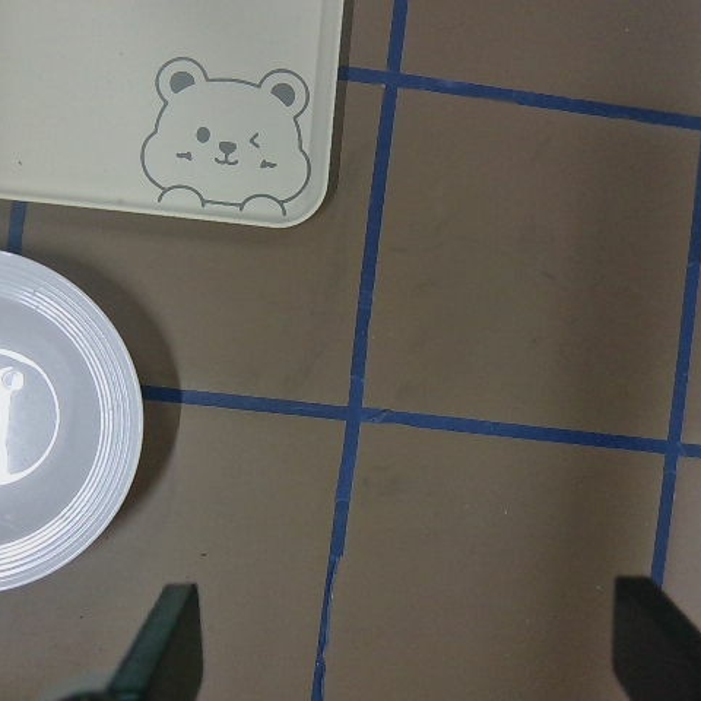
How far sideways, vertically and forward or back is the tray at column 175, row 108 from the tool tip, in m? Left: 0.14 m, then up: 0.20 m, then forward: 0.33 m.
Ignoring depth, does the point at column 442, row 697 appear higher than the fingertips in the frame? No.
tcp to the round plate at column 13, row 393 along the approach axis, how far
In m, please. 0.30 m.
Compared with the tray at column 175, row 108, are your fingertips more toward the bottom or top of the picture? Bottom.
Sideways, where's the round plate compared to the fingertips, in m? Left: 0.24 m.
